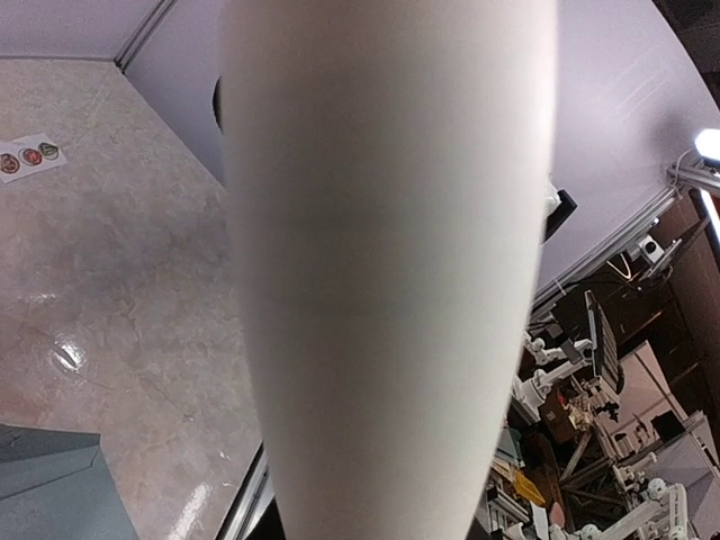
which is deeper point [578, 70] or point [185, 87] Point [185, 87].
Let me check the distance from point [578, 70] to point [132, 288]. 81.9cm
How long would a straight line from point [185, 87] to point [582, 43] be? The distance is about 81.7cm.
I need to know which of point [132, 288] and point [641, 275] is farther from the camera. Point [641, 275] is farther.
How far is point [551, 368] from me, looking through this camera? Roughly 131.7cm.
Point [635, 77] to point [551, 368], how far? I'd say 104.8cm.
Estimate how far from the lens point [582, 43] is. I'd estimate 59.4cm.
